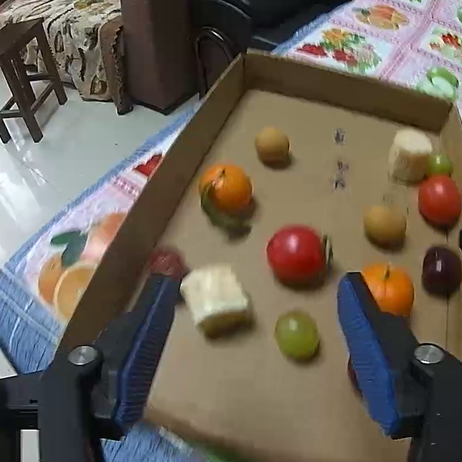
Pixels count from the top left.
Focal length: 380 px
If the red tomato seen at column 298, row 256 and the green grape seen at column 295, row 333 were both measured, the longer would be the red tomato.
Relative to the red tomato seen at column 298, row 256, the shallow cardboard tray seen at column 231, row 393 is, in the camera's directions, 3.7 cm left, 6.9 cm down and 3.0 cm back.
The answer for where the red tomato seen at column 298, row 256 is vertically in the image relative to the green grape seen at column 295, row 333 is up.
